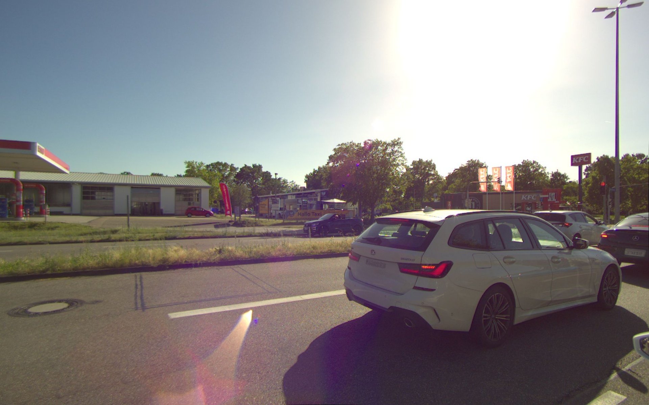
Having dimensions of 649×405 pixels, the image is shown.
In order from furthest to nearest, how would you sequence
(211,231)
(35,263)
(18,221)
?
(18,221) > (211,231) > (35,263)

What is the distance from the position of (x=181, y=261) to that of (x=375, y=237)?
18.9 ft

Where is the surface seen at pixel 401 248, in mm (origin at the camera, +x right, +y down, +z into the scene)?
(779, 441, 3506)

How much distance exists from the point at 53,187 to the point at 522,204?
84797mm

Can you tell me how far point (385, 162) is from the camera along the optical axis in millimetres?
33126

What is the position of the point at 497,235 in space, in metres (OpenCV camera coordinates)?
(2.06, 0.36, 4.03)

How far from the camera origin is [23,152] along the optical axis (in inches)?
1076

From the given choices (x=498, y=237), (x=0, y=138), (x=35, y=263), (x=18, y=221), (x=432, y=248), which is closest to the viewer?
(x=432, y=248)

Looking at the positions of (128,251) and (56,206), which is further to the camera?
(56,206)

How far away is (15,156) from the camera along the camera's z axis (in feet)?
96.6

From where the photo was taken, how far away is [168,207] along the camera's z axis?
52.2m

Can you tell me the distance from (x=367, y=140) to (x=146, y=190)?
36.6 meters

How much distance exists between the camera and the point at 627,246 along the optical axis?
777 centimetres

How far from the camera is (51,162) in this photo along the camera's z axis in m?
32.3

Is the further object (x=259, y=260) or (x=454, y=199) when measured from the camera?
(x=454, y=199)

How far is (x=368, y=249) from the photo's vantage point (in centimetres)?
393

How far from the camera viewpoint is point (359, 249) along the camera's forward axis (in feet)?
13.3

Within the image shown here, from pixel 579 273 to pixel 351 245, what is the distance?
321cm

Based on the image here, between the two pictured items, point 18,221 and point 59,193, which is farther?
point 59,193

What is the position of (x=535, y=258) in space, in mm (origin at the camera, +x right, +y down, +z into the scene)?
(2550, 629, 4059)

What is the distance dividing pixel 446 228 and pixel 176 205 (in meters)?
55.4

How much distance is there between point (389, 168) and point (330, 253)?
25179 mm

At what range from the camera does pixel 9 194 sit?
34197 mm
